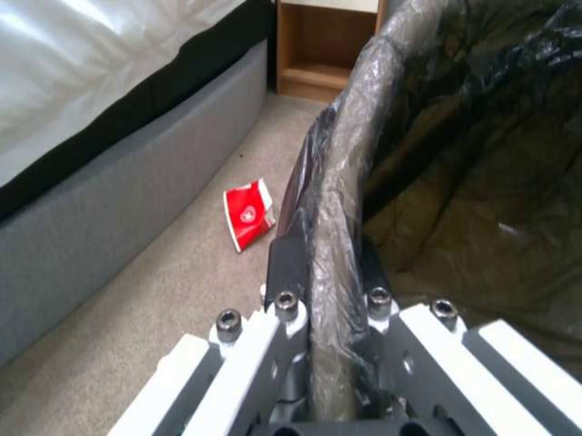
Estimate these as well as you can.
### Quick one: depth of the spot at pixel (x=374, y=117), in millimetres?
That's 126 mm.

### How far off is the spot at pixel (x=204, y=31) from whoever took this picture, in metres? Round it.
0.66 m or so.

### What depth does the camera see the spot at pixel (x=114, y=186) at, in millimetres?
It's roughly 503 mm from the lens.

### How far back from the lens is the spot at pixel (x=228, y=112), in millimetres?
It's 800 mm away.

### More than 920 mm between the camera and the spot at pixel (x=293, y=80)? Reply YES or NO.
YES

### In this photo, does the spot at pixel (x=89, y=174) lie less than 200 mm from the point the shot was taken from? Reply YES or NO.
NO

